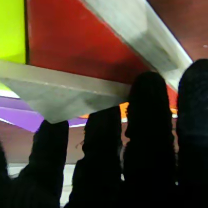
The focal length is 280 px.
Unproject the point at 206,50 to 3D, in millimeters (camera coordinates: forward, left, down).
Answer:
(127, -43, -23)

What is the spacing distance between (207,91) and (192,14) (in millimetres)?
33

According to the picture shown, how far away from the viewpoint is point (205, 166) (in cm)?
9.7

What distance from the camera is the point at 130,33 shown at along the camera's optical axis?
0.322ft

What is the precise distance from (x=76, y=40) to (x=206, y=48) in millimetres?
59

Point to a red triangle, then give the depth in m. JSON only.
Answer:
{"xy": [69, 30], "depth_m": 0.093}

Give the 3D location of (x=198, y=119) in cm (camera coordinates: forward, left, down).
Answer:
(9.2, -2.9, 0.5)

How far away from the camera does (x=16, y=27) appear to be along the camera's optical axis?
0.092 m

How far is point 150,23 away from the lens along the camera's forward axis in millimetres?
101

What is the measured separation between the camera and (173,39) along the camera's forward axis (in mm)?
115

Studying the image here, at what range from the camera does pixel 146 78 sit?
11.6 centimetres

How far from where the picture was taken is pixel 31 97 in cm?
11.5

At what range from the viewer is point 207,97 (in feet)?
0.291

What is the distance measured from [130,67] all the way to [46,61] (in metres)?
0.034
